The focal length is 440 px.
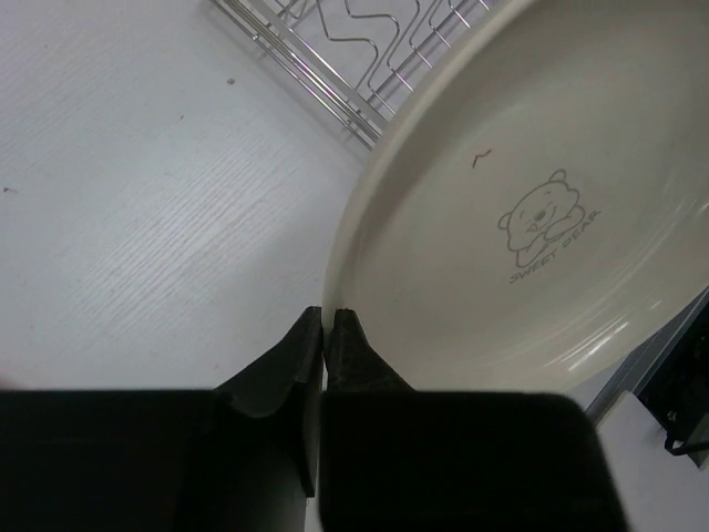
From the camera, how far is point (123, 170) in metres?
0.369

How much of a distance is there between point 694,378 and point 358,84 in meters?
0.474

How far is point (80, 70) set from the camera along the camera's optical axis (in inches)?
14.39

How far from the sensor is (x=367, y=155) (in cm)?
41.4

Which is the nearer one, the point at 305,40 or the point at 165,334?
the point at 165,334

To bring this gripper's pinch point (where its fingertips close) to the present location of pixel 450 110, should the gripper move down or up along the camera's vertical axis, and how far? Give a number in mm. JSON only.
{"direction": "up", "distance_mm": 61}

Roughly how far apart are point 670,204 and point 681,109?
49 millimetres

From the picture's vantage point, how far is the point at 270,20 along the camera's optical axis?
1.310 ft

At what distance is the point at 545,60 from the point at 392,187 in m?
0.058

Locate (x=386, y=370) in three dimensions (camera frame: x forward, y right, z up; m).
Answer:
(0.090, 0.008, -0.021)

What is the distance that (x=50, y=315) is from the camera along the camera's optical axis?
353 mm

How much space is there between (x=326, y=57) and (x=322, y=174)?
112mm

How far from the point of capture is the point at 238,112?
39.1 centimetres

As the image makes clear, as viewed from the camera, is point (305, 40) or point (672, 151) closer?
point (672, 151)

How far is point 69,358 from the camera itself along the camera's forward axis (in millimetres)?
354

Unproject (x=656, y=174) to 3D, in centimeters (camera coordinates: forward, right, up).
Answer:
(17.7, 12.8, 3.9)

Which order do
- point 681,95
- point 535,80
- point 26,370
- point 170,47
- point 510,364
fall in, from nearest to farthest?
point 535,80 < point 681,95 < point 510,364 < point 26,370 < point 170,47

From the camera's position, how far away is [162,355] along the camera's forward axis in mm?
369

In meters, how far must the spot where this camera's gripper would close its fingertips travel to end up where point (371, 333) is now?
0.025

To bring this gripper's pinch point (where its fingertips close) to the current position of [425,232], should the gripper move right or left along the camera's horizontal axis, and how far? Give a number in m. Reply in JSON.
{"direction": "right", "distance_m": 0.033}

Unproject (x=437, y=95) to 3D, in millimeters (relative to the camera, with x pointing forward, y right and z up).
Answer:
(107, 23, 43)

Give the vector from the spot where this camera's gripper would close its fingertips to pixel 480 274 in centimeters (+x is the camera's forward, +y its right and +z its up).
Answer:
(2.6, 6.0, 1.5)

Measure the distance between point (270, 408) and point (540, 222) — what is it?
5.56 inches

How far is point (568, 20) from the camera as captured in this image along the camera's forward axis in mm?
119

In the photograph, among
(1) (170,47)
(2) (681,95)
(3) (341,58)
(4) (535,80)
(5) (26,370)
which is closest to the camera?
(4) (535,80)

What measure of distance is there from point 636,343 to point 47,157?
1.444 ft

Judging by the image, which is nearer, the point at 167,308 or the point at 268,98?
the point at 167,308
